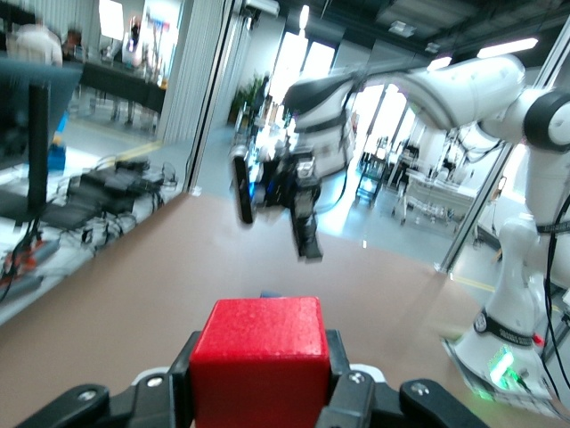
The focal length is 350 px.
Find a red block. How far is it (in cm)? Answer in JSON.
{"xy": [260, 366], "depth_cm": 12.0}
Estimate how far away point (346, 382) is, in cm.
11.4
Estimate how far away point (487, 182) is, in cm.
144.8
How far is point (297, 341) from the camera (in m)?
0.128
